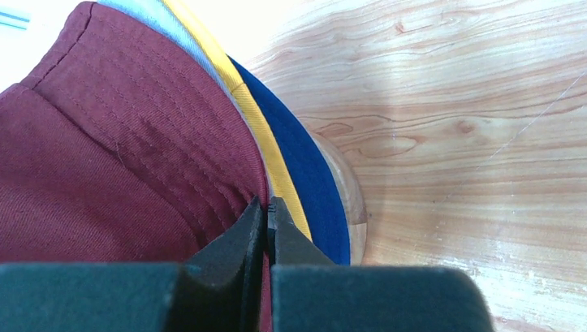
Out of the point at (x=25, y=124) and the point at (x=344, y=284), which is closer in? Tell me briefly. The point at (x=344, y=284) is the nearer one.
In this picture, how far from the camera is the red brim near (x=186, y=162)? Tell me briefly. Its depth is about 15.6 cm.
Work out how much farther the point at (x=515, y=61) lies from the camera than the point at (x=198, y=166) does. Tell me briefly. I'd say 4.0 cm.
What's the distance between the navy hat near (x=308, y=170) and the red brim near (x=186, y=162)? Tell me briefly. Looks like 5.7 cm.
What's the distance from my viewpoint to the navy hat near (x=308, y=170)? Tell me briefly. I'd say 16.8 cm.
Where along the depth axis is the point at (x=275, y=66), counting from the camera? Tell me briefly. Approximately 32.6 cm.
